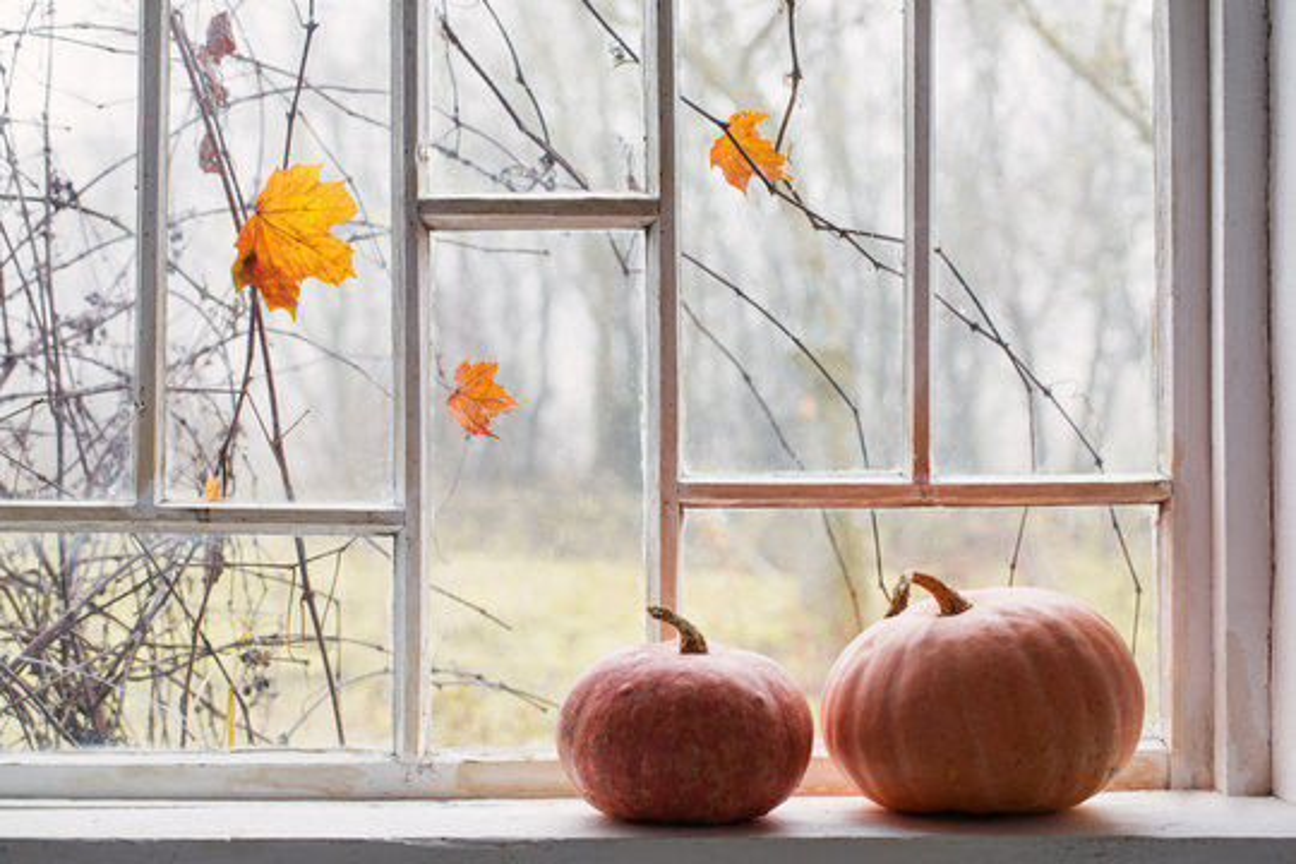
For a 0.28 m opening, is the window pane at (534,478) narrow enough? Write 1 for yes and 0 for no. 1
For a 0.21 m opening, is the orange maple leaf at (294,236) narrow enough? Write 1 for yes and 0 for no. 1
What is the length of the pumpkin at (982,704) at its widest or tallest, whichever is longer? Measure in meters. 0.25 m
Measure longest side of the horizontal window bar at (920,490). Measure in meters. 0.42 m
